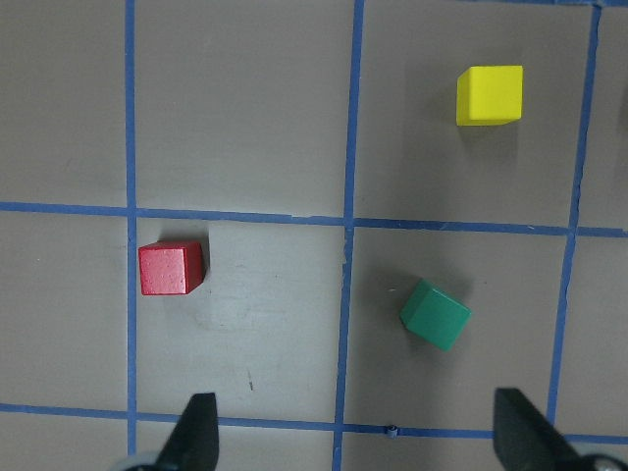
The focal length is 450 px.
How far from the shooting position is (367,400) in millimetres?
520

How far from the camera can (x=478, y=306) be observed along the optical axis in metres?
0.505

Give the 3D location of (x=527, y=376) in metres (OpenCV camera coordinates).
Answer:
(0.237, 0.161, 0.514)

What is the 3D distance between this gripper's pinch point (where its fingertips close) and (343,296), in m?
0.345

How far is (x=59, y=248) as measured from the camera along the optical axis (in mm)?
503

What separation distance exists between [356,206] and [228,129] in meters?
0.160

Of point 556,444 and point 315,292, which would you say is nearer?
point 556,444

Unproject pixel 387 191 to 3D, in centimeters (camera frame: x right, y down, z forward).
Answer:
(7.4, -4.6, 48.9)

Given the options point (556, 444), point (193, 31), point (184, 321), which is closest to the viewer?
point (556, 444)

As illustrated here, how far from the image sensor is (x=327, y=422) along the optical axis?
0.524 m

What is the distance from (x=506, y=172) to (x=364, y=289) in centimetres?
19.9

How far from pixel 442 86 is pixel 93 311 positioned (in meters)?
0.454

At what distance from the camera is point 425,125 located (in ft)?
1.574

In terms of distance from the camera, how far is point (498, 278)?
500mm

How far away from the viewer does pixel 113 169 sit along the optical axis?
491mm

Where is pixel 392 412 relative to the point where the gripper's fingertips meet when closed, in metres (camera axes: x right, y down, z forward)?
(0.074, 0.146, 0.361)

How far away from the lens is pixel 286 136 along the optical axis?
484 millimetres

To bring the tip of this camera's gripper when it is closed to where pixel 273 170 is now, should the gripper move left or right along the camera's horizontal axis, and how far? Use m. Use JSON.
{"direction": "left", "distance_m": 0.060}

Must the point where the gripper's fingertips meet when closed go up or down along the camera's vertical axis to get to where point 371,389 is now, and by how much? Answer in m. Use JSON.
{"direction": "down", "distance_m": 0.118}

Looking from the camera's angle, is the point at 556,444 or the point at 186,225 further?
the point at 186,225

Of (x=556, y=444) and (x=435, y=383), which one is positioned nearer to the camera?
(x=556, y=444)

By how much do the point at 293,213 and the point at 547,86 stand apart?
0.974 ft

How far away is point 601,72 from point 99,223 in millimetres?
559

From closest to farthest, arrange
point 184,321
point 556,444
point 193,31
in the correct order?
point 556,444 → point 193,31 → point 184,321

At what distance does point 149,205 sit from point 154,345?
0.523ft

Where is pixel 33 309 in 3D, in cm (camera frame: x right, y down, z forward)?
(-32.2, 8.5, 51.3)

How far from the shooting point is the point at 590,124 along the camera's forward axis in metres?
0.478
